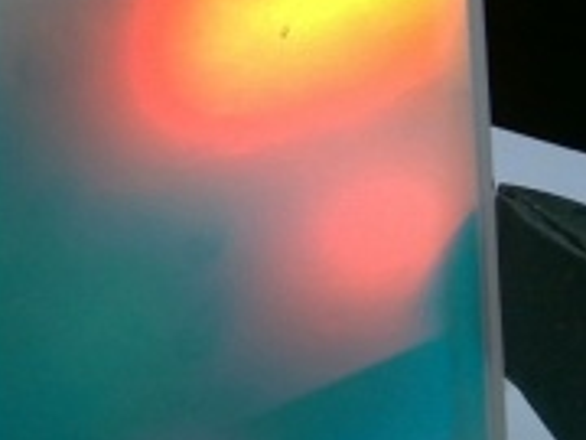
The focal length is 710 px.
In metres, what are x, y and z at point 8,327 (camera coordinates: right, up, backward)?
(-0.033, -0.013, -0.079)

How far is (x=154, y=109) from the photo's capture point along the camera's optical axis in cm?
8.4

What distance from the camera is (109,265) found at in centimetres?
8.2

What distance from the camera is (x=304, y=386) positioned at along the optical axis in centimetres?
8.6

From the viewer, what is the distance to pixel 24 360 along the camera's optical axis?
0.079 m

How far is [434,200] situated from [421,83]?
0.047 ft

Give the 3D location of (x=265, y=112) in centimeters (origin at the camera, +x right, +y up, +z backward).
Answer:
(-0.4, 1.3, -8.7)

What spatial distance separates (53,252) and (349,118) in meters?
0.039

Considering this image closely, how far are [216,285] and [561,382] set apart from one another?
0.144 ft

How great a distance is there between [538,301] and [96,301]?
5.5cm

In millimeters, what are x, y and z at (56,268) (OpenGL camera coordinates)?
(-28, -6, -81)

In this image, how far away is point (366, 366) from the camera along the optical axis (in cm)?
8.8

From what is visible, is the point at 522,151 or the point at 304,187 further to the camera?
the point at 522,151

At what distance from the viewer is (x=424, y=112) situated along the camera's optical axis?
0.298ft

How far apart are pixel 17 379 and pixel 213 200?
3.1cm

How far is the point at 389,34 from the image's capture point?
0.295ft

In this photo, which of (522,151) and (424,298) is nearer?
(424,298)

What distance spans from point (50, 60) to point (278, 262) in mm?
37

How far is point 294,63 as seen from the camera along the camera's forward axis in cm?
8.8

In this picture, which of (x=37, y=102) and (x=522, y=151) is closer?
(x=37, y=102)

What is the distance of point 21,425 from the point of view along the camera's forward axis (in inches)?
3.10
